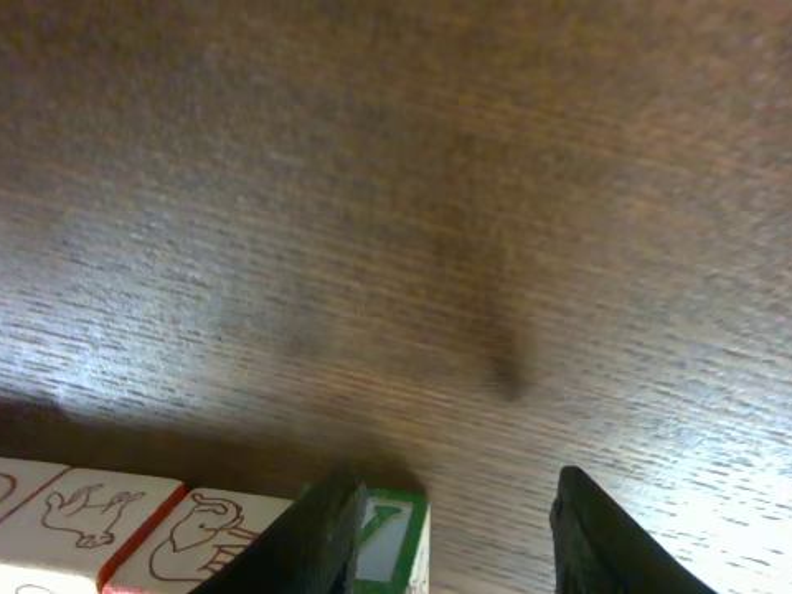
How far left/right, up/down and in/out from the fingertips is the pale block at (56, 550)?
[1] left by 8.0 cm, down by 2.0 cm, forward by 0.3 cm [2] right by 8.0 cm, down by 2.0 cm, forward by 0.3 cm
[1] left by 8.0 cm, down by 2.0 cm, forward by 0.3 cm

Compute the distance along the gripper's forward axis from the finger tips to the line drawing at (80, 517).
1.2 cm

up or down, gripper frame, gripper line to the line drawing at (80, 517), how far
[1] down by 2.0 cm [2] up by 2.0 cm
[1] down by 2.0 cm

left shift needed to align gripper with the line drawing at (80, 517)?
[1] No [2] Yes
[2] Yes

